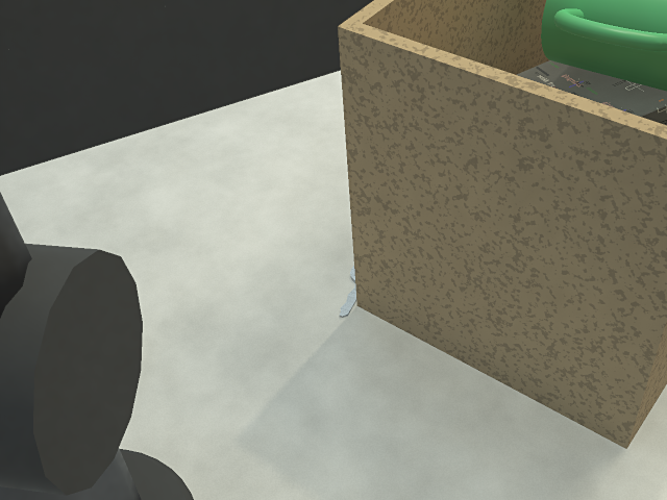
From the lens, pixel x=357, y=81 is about 47 centimetres away.
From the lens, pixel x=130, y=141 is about 76 centimetres away.
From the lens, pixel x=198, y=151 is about 75 centimetres away.
